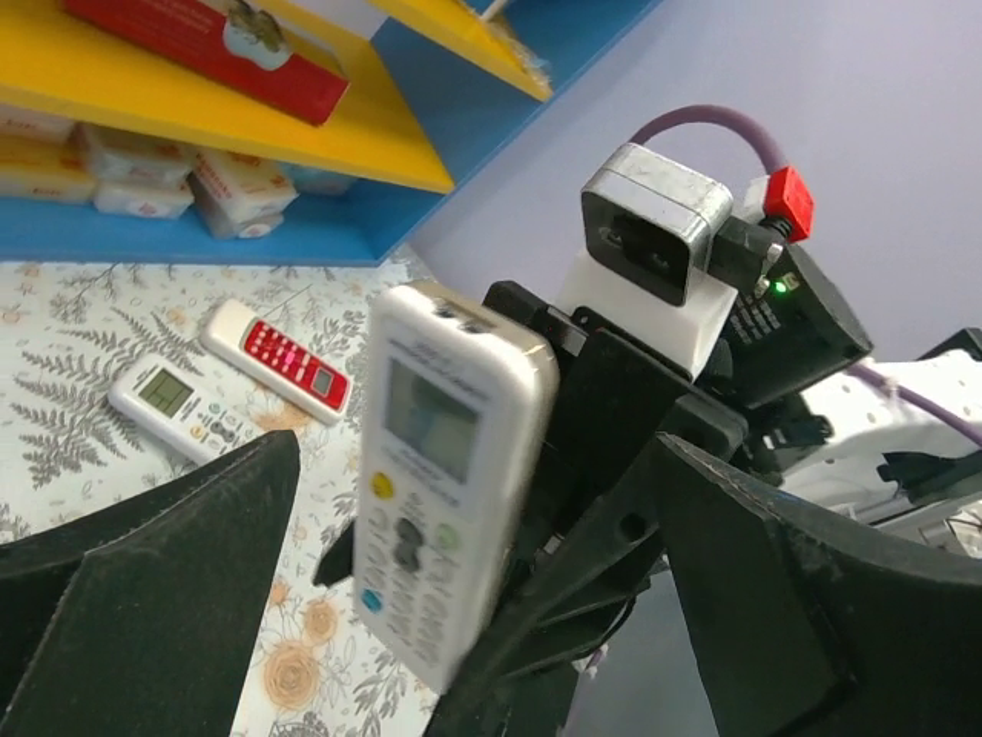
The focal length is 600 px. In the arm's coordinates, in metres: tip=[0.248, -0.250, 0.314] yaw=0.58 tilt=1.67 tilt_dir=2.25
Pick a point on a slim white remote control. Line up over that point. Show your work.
Slim white remote control: at (462, 380)
Where the gripper would land: (416, 484)
Gap right in the image ≈ -0.020 m (measured parallel to the ground, though from here the point appears right of the landing spot)
Gap up in the image ≈ -0.003 m
Image right, in the arm's axes = (cos(yaw), sin(yaw)) = (cos(0.58), sin(0.58)) = (0.836, 0.548)
Image up, in the arm's axes = (-sin(yaw), cos(yaw)) = (-0.548, 0.836)
Move = gap right × image right + gap up × image up = -0.020 × (0.836, 0.548) + (-0.003) × (-0.548, 0.836) = (-0.015, -0.013) m
Target = tip + move = (0.248, -0.250) + (-0.015, -0.013) = (0.233, -0.263) m
Distance to move = √((-0.015)² + (-0.013)²) = 0.01985 m
Lined up before moving (within 0.02 m)? 0.01985 < 0.02, so yes
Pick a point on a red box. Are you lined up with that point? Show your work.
Red box: at (226, 39)
Where the gripper would land: (416, 484)
Gap right in the image ≈ -0.129 m
Gap up in the image ≈ 0.337 m
Image right, in the arm's axes = (cos(yaw), sin(yaw)) = (cos(0.58), sin(0.58)) = (0.836, 0.548)
Image up, in the arm's axes = (-sin(yaw), cos(yaw)) = (-0.548, 0.836)
Move = gap right × image right + gap up × image up = -0.129 × (0.836, 0.548) + 0.337 × (-0.548, 0.836) = (-0.293, 0.211) m
Target = tip + move = (0.248, -0.250) + (-0.293, 0.211) = (-0.045, -0.039) m
Distance to move = √((-0.293)² + 0.211²) = 0.361 m
Lined up (within 0.02 m)? 0.361 ≥ 0.02, so no
